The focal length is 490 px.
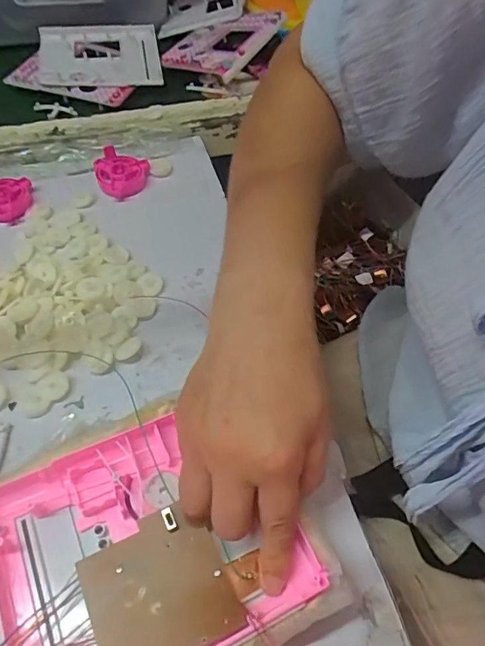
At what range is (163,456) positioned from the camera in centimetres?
31.5

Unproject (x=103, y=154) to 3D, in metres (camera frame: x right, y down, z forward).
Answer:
(-0.144, -0.175, 0.517)

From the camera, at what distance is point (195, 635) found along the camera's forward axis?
0.843ft

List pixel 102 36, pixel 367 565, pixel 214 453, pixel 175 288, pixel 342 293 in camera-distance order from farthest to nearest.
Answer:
pixel 342 293 > pixel 102 36 > pixel 175 288 > pixel 367 565 > pixel 214 453

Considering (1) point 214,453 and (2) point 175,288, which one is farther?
(2) point 175,288

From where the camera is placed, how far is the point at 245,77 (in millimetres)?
613

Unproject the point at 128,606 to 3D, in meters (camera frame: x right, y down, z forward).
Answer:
(-0.061, 0.152, 0.263)

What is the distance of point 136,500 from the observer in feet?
0.988

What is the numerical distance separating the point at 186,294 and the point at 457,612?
0.317 m

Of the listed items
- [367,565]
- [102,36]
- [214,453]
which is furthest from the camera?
[102,36]

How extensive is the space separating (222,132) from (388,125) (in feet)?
0.997

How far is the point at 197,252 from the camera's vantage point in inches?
18.08

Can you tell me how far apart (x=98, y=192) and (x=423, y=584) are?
446 millimetres

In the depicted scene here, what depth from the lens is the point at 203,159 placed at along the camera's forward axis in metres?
0.542

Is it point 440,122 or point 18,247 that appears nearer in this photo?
point 440,122

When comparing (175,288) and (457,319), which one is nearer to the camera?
(457,319)

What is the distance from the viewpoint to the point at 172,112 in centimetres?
56.1

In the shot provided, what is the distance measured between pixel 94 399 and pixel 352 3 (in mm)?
320

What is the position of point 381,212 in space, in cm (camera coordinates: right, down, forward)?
(27.0, -21.4, 95.2)

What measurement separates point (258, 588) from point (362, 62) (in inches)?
12.29

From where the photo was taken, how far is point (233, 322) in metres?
0.267

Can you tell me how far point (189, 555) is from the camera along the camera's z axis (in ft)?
0.913
